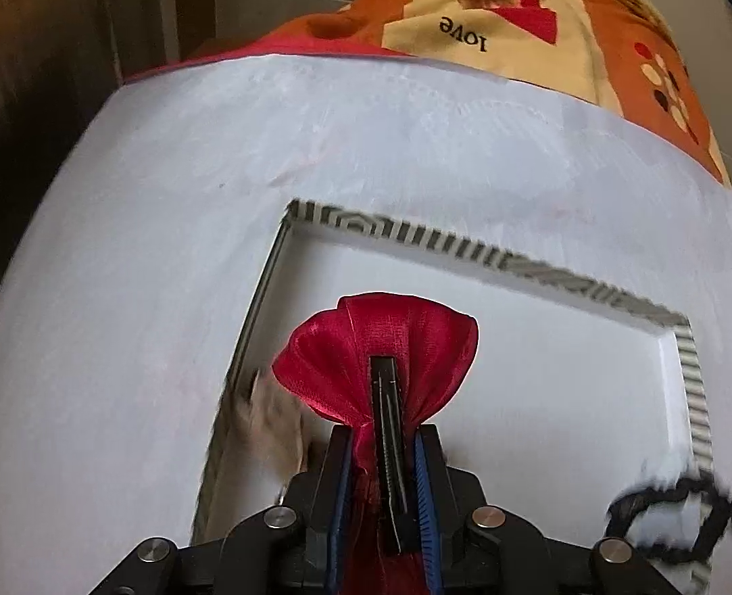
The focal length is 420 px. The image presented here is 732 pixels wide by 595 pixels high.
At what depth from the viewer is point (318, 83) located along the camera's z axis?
1.027ft

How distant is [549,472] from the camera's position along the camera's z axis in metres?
0.227

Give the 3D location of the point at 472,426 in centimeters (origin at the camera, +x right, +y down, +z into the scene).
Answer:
(6.4, 7.7, 23.5)

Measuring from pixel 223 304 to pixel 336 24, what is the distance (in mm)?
285

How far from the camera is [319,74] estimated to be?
0.314m

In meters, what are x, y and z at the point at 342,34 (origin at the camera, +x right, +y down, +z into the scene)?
(-0.025, -0.245, 0.330)

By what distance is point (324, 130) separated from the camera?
310 mm

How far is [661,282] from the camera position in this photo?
13.14 inches

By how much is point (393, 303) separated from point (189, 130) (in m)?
0.270

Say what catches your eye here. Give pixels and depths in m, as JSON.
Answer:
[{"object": "scrunchie", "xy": [672, 515], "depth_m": 0.174}, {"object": "patterned blanket", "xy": [522, 13], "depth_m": 0.351}, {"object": "red satin hair bow", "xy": [380, 351], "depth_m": 0.118}]

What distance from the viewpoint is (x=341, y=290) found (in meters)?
0.266

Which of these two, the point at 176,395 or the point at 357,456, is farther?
the point at 176,395

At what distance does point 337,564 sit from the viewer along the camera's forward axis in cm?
6.7

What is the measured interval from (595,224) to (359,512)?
1.095ft

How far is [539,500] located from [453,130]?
28.6 centimetres

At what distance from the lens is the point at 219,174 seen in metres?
0.296

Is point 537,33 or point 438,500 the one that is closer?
point 438,500

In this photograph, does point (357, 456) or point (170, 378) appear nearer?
point (357, 456)
